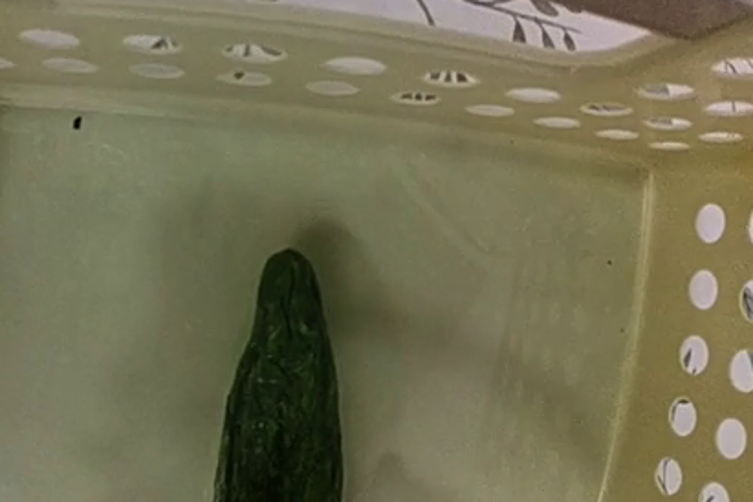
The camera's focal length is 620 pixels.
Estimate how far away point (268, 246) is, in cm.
12.2
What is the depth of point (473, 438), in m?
0.131
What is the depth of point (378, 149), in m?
0.123
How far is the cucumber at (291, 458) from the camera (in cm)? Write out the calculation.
Real size ~ 2.2 cm
Endpoints: (220, 457), (341, 460)
Apparent size = sqrt((341 - 220)**2 + (460 - 457)**2) = 121 px
Distance from the camera = focal length * real size / apparent size = 620 * 2.2 / 121 = 11.3 cm
